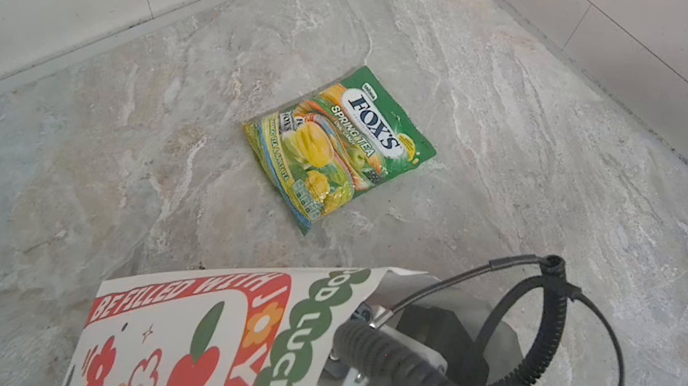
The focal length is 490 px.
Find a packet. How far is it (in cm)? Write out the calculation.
Pixel: (343, 140)
Opposite edges: (270, 180), (398, 104)
Size in the image = √((398 − 270)² + (180 − 104)²) = 149 px
Real size ≈ 16.4 cm
Depth = focal length × real size / size in the image = 490 × 16.4 / 149 = 53.9 cm
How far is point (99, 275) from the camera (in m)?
0.428
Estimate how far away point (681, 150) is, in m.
0.682
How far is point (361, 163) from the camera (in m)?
0.498
